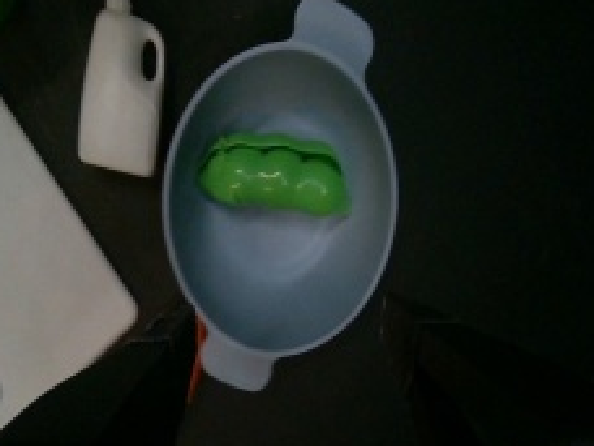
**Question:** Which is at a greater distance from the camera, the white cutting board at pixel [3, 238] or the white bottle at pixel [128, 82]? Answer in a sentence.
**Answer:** Of the white cutting board at pixel [3, 238] and the white bottle at pixel [128, 82], the more distant from the viewpoint is the white cutting board.

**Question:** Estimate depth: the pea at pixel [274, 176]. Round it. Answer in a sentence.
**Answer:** The pea at pixel [274, 176] has a depth from the camera of 0.23m.

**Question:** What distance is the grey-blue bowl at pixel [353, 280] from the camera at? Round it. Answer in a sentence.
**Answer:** The range from the camera to the grey-blue bowl at pixel [353, 280] is 0.25m.

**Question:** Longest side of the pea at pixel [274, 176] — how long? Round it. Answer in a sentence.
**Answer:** Measured along its longest side, the pea at pixel [274, 176] is about 0.08m.

